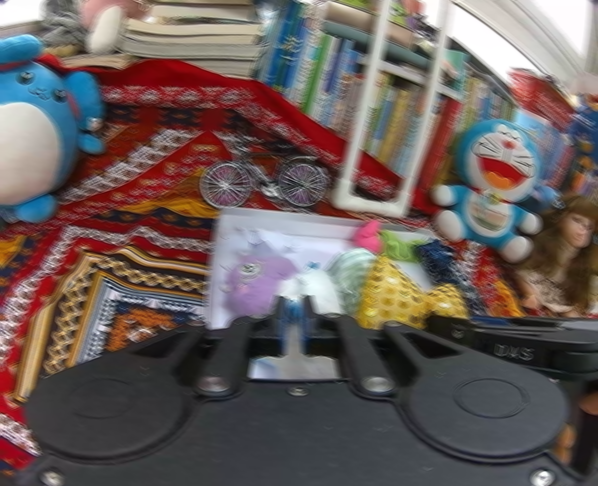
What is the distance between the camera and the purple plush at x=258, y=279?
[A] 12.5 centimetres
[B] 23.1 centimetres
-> B
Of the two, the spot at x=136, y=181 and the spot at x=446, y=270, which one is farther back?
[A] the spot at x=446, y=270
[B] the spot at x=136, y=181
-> B
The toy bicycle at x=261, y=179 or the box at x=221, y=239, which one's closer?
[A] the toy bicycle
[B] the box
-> B
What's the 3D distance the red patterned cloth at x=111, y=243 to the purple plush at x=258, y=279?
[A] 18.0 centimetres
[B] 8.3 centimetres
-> A
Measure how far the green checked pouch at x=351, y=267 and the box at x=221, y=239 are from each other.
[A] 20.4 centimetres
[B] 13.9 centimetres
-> B
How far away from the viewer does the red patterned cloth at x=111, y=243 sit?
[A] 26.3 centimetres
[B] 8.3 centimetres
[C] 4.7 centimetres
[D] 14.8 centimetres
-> A
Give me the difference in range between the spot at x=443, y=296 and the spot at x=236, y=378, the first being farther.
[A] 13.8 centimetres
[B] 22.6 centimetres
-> A
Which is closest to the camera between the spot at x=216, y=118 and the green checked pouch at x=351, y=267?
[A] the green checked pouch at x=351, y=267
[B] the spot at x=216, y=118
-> A
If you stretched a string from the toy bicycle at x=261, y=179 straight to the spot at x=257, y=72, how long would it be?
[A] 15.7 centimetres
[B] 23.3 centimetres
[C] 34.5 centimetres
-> A
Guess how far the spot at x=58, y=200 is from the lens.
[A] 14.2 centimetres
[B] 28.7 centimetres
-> B
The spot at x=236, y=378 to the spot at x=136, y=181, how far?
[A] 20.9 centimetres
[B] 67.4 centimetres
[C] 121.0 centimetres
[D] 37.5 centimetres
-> D
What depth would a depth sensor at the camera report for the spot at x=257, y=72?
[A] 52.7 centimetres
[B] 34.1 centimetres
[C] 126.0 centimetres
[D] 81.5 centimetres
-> B
